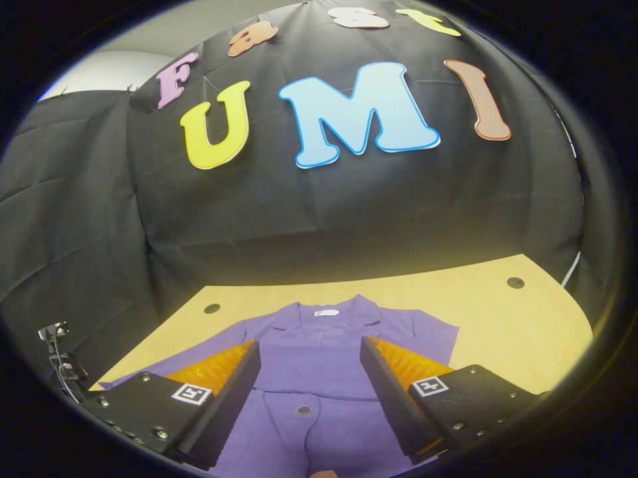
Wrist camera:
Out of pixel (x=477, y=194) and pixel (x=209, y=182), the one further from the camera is pixel (x=209, y=182).
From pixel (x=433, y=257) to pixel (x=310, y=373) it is 45 cm.
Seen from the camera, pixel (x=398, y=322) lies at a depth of 36 cm.
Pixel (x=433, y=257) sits 52 cm from the camera.
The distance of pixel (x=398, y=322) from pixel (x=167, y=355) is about 52 cm.
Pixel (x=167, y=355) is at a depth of 33 cm.
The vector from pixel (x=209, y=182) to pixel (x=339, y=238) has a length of 45 cm.
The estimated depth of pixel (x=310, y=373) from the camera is 26 cm.
